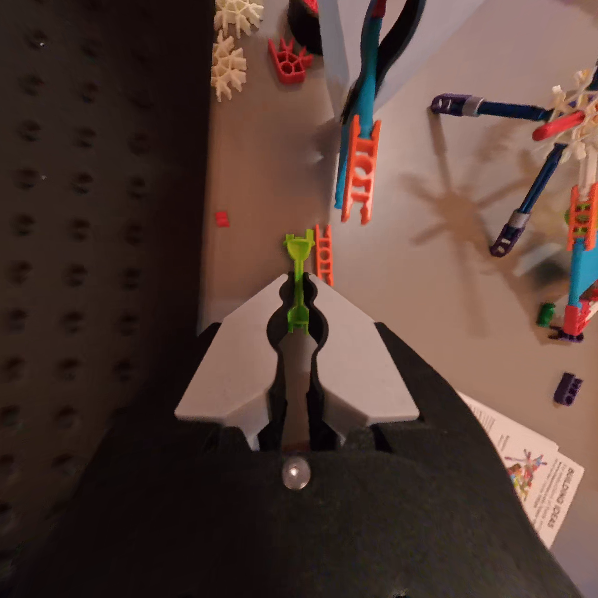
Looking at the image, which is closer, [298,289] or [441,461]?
[441,461]

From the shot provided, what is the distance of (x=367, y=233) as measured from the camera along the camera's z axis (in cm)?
16.5

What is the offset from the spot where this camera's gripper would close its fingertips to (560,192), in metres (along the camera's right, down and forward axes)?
(0.198, -0.065, 0.038)

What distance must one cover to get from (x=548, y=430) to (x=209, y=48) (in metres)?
0.334

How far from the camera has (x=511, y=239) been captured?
6.47 inches

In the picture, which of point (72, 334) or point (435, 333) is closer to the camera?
point (72, 334)

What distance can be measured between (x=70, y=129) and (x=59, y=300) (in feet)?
0.264

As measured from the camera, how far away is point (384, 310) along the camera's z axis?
0.545 feet

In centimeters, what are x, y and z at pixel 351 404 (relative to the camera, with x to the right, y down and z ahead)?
(1.4, 2.8, 6.6)

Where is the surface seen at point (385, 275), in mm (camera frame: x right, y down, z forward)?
(57, -15, 167)

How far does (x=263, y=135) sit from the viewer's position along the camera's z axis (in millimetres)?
154

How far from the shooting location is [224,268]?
15.0 cm

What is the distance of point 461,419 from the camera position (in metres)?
0.063

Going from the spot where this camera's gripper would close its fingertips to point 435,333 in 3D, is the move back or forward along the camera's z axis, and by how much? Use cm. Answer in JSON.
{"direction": "forward", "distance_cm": 2.0}

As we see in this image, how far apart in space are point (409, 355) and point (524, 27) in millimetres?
276

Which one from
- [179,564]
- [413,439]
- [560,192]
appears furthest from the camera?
[560,192]

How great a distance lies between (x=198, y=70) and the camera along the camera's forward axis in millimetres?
133

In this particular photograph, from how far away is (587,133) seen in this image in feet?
0.394

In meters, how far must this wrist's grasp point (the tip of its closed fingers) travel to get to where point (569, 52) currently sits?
0.273

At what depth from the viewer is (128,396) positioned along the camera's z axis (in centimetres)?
12.1

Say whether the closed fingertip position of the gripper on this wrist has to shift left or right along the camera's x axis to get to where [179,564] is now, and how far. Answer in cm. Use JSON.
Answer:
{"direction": "left", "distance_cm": 1.9}

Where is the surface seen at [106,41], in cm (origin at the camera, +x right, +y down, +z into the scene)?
(-9.3, -12.4, 12.1)

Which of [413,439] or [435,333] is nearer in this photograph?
[413,439]

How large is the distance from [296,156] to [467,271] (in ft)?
0.461

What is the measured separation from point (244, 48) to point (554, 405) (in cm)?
32.3

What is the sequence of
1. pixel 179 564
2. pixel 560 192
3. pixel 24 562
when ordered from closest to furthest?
pixel 179 564
pixel 24 562
pixel 560 192
